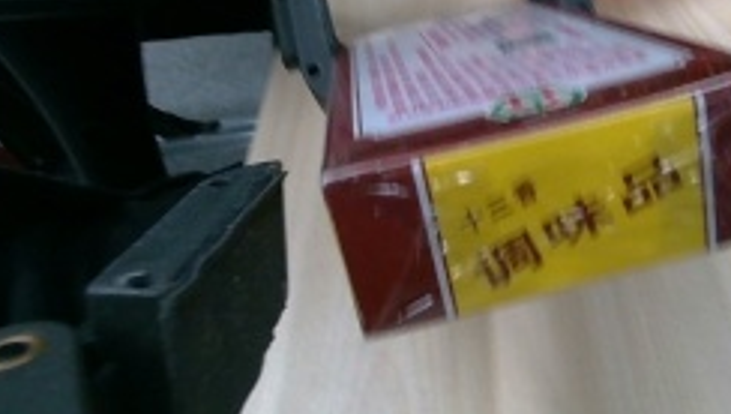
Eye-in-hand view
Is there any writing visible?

Yes, there is printed writing in view.

Looking at this photo, is the surface at (16, 22) or the surface at (594, 79) farther from where the picture was taken? Answer in a sentence.

From the camera's viewpoint, the farther of the surface at (16, 22) and the surface at (594, 79) is the surface at (16, 22).

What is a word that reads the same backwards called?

A palindrome

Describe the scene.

A dark red box with a yellow panel of Chinese characters sits at an angle over a pale wood-grain surface. Black gripper parts are on the left and at the top edge. The picture is somewhat blurry.

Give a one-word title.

Seasoning

